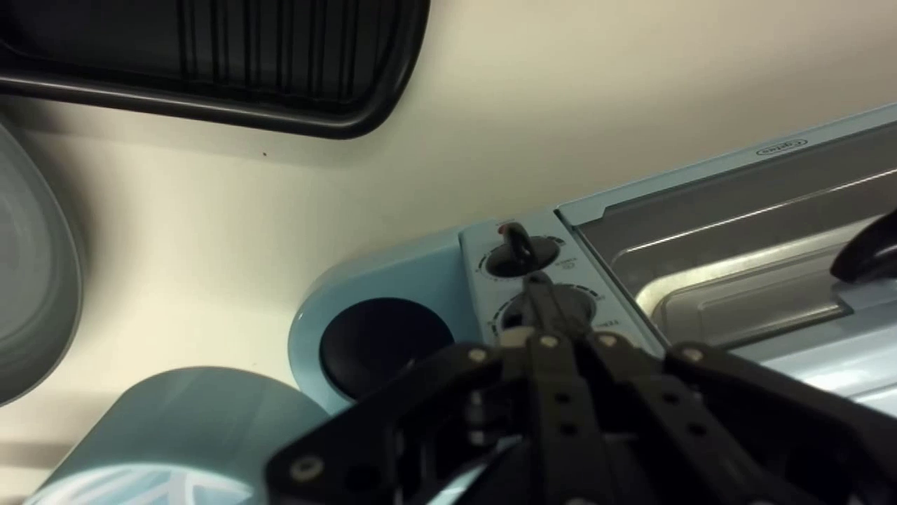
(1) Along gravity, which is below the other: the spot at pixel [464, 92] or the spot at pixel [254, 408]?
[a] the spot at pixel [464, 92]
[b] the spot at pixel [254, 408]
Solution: [a]
